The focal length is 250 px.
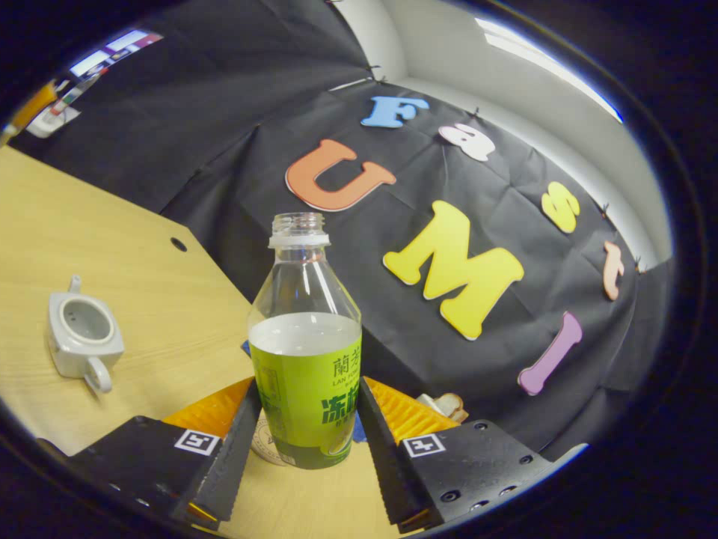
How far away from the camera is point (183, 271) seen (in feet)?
1.442

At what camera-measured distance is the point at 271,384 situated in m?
0.098

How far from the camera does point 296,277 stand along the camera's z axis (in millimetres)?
110

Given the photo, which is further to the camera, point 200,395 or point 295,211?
point 295,211

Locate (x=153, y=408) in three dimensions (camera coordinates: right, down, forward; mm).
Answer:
(-191, 157, 127)

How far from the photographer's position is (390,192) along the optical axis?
0.706 m

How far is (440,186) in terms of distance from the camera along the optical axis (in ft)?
2.360

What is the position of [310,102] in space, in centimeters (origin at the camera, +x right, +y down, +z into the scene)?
(-17.0, -86.6, 82.4)

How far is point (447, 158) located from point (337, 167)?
42.3 centimetres

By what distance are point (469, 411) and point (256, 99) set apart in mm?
1368

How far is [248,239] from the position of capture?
0.652 metres

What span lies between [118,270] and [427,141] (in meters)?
1.059

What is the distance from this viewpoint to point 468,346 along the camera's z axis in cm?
54.7

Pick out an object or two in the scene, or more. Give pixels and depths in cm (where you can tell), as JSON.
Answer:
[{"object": "small white ceramic teapot", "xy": [81, 340]}, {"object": "green label", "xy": [304, 375], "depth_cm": 9.6}, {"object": "light wooden table", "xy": [80, 247]}]

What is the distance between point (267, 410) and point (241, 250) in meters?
0.643

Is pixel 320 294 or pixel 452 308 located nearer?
pixel 320 294

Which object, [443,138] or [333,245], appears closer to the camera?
[333,245]

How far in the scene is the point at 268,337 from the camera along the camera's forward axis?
99 mm
